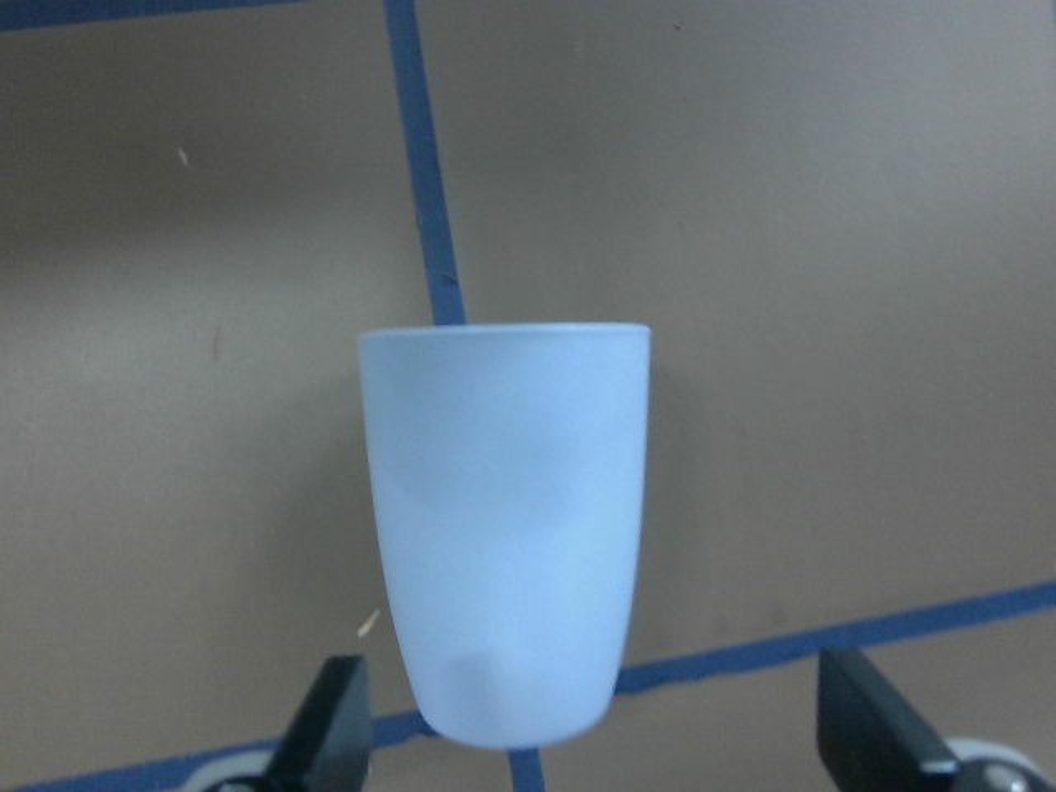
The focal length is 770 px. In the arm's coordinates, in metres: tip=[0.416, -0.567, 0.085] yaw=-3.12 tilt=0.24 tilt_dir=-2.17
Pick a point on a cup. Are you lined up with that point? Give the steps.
Cup: pixel (507, 428)
Spot straight below the gripper: (564, 642)
Gap right in the picture ≈ -0.015 m
Gap up in the picture ≈ 0.053 m
Picture right, in the arm's axes = (cos(yaw), sin(yaw)) = (cos(-3.12), sin(-3.12)) = (-1.000, -0.022)
Picture up, in the arm's axes = (-sin(yaw), cos(yaw)) = (0.022, -1.000)
Move = gap right · picture right + gap up · picture up = -0.015 · (-1.000, -0.022) + 0.053 · (0.022, -1.000) = (0.016, -0.053) m
Target = tip + move = (0.416, -0.567) + (0.016, -0.053) = (0.432, -0.620) m
Distance to move = √(0.016² + (-0.053)²) = 0.055 m
Lined up (within 0.02 m)? 0.055 ≥ 0.02, so no
